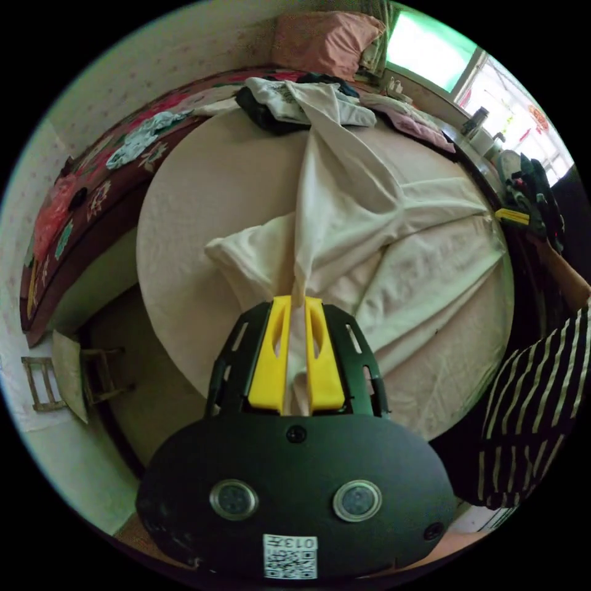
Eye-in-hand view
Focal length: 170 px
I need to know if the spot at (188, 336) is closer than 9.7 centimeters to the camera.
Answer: No.
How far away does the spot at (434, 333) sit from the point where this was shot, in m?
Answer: Approximately 0.207 meters.
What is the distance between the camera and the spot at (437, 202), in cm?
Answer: Close to 23.2 centimeters.
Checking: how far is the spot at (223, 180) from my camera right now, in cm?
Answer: Approximately 23.2 centimeters.
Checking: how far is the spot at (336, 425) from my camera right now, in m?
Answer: About 0.047 meters.
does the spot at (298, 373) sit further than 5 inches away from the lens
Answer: Yes.
